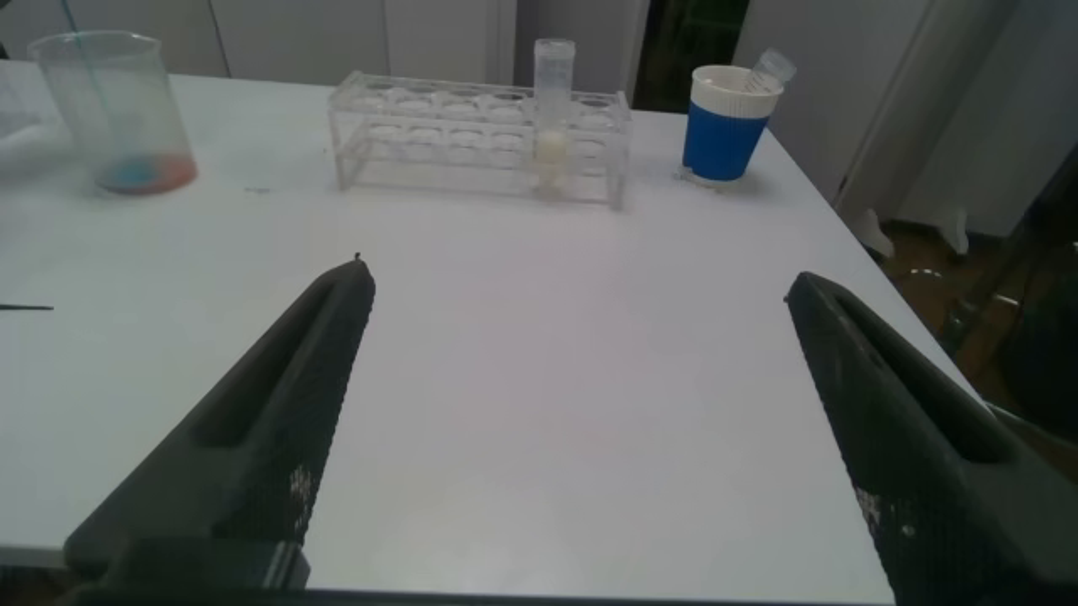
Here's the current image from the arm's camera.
Question: Estimate the cup at (731, 110)'s real width, not how big it looks in the image.
Answer: Looks like 0.063 m.

Question: how long is the cup at (731, 110)
Answer: About 0.103 m, I think.

Question: Tell me the distance between the camera and the cup at (731, 110).
Answer: The cup at (731, 110) sits about 0.454 m away.

